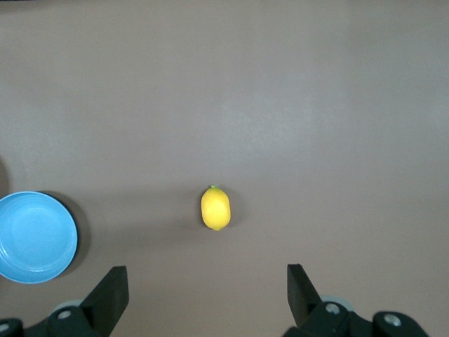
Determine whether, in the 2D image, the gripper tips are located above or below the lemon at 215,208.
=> Below.
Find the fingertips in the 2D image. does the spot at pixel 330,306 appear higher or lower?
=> Lower.
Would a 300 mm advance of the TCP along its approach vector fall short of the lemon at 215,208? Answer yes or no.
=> Yes.
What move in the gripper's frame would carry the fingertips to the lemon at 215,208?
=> Left by 6 mm, down by 62 mm, forward by 372 mm.
